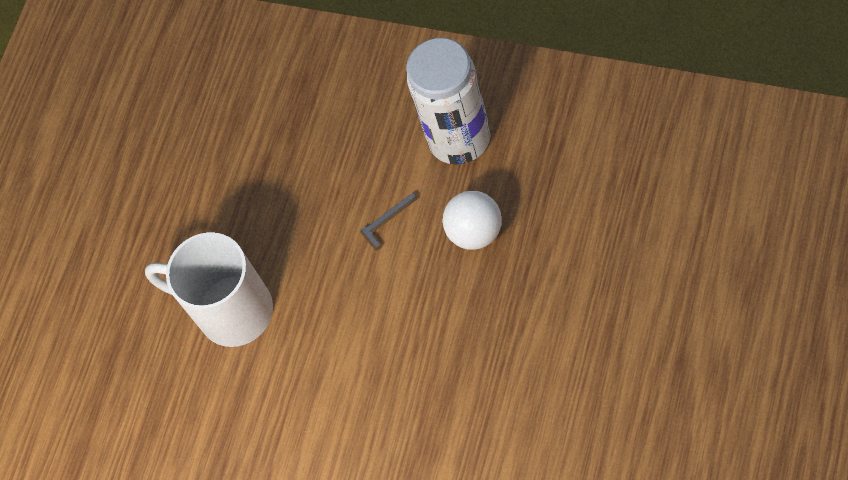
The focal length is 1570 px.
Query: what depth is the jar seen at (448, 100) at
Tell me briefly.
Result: Depth: 4.8 feet.
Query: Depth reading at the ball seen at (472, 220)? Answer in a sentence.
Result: I'd say 4.9 feet.
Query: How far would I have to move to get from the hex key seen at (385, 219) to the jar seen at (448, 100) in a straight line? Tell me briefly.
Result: Looks like 0.5 feet.
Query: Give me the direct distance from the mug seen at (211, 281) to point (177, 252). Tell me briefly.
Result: approx 0.3 feet
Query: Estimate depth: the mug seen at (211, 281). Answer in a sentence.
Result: The camera is 5.1 feet from the mug seen at (211, 281).
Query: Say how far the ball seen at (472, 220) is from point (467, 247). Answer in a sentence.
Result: It comes to 0.1 feet.
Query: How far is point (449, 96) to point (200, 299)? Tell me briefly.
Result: Close to 1.1 feet.
